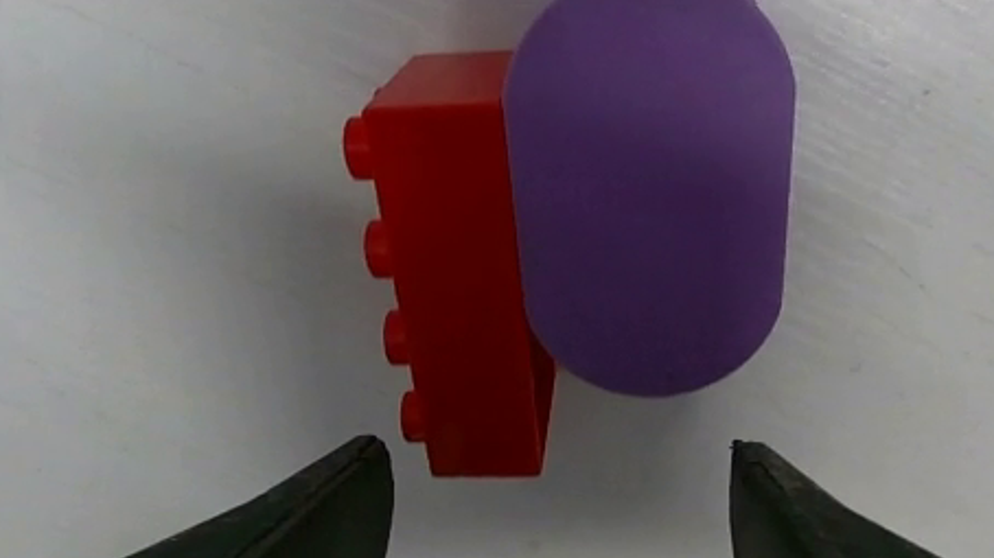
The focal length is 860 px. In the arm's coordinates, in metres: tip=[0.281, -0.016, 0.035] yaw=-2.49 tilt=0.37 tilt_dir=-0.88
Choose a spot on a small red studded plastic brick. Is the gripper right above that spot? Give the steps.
Small red studded plastic brick: at (452, 268)
Spot straight below the gripper: (558, 450)
Offset right in the image: about -0.015 m
Offset up in the image: about 0.038 m
Image right, in the arm's axes = (cos(yaw), sin(yaw)) = (cos(-2.49), sin(-2.49)) = (-0.795, -0.606)
Image up, in the arm's axes = (-sin(yaw), cos(yaw)) = (0.606, -0.795)
Move = offset right * image right + offset up * image up = -0.015 * (-0.795, -0.606) + 0.038 * (0.606, -0.795) = (0.035, -0.021) m
Target = tip + move = (0.281, -0.016) + (0.035, -0.021) = (0.316, -0.037) m
Distance to move = sqrt(0.035^2 + (-0.021)^2) = 0.041 m
Lined up (within 0.02 m)? 0.041 >= 0.02, so no
